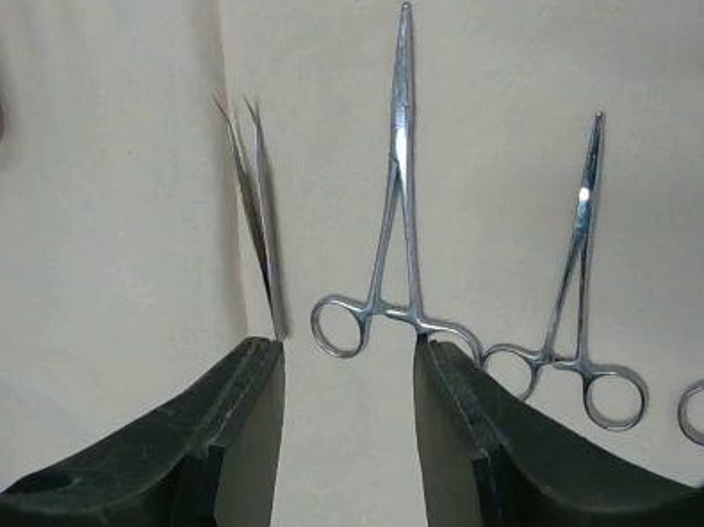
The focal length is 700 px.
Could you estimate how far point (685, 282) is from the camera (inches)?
9.6
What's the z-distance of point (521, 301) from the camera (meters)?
0.274
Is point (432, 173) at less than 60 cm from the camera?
yep
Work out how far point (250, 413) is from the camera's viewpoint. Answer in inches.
4.2
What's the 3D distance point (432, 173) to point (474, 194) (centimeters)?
1.8
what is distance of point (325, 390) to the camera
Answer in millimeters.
337
